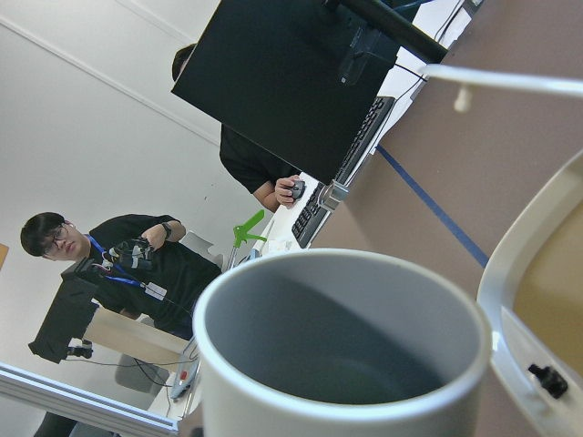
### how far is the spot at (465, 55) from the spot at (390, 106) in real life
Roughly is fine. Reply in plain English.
Roughly 400 mm in a straight line.

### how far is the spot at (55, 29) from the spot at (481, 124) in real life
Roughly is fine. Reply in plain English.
Roughly 2537 mm in a straight line.

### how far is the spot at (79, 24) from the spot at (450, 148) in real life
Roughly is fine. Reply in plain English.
Roughly 2443 mm in a straight line.

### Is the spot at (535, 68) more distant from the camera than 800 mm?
no

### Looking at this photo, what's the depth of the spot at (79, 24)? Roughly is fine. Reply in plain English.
Approximately 2308 mm.

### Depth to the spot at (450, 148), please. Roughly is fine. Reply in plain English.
539 mm or so.

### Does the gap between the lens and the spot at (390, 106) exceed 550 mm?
yes

